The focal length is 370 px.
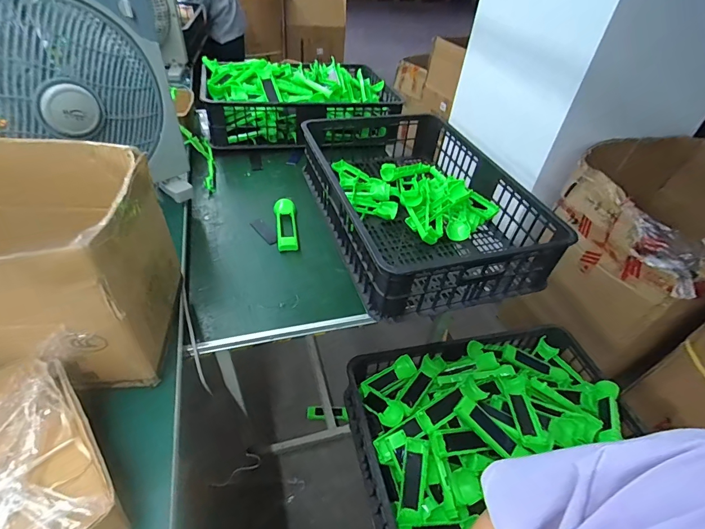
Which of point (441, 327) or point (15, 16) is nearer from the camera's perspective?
point (15, 16)

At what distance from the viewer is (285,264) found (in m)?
0.781

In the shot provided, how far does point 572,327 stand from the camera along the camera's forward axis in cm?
143.0

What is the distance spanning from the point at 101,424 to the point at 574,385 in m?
1.000

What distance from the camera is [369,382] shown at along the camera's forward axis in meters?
0.896

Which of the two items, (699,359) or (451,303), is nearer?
(451,303)

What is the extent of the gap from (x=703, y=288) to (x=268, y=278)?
1220mm

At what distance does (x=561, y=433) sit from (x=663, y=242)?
2.237 feet

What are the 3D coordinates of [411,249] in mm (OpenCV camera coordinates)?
(134, -34, 833)

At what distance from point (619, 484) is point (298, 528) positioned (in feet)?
3.640

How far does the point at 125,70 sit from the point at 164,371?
1.813 feet

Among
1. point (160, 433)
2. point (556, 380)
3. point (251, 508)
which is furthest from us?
point (251, 508)

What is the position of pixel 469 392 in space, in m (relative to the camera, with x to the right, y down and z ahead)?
(0.239, 0.261, 0.753)

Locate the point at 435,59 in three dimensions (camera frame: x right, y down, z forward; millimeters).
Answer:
(519, -1280, 2310)

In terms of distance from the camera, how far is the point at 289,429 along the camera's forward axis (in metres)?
1.343

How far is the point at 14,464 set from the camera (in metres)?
0.405

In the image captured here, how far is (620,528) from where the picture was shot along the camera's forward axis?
209mm

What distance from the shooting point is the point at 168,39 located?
142.7cm

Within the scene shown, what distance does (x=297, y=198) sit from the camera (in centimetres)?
94.2

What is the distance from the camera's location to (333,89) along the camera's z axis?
1110mm

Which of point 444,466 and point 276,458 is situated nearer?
point 444,466

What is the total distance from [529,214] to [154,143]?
2.666 feet

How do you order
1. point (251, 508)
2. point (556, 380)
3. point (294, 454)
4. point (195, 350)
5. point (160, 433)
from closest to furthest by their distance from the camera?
point (160, 433) → point (195, 350) → point (556, 380) → point (251, 508) → point (294, 454)
